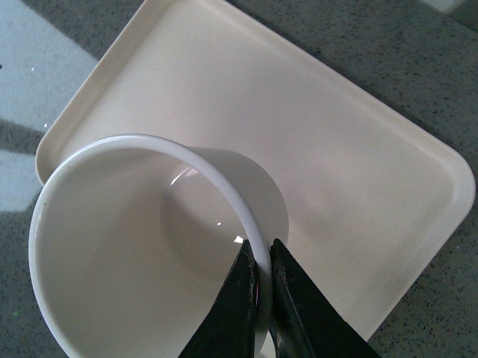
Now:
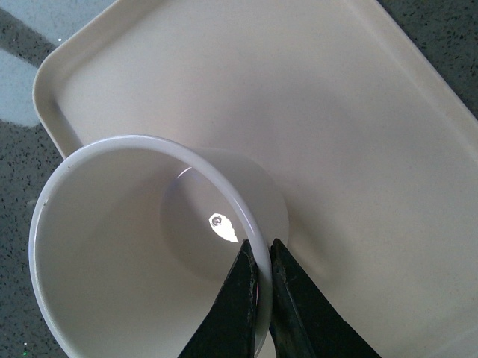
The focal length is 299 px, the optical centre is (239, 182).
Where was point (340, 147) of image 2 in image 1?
[282, 142]
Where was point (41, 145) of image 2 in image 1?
hidden
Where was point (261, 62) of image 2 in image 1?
[205, 97]
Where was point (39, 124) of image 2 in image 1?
hidden
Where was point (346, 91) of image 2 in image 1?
[274, 99]
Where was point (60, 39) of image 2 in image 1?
[45, 125]
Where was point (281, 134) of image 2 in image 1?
[235, 146]
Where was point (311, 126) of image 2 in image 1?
[256, 133]
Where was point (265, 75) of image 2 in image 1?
[210, 106]
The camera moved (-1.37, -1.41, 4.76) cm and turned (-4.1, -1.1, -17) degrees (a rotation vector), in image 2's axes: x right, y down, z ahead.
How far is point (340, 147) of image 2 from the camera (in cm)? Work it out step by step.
Same point in image 1: (282, 142)
Lens distortion: small
With the camera's turn undone = (282, 142) rotated by (4.1, 1.1, 17) degrees = (301, 136)
Parallax in x = 301 - 340 = -39 px
Pixels from centre = 301 - 239 = 62 px
Depth = (focal length * move right - pixels from centre * move ahead) / parallax = (299 * (-1.37) - 62 * 4.76) / (-39) = (-409.63 - 295.12) / (-39) = -704.75 / (-39) = 18.1 cm
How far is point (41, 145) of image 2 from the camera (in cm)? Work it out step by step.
Same point in image 1: hidden, so can't triangulate
Estimated depth: about 20.4 cm
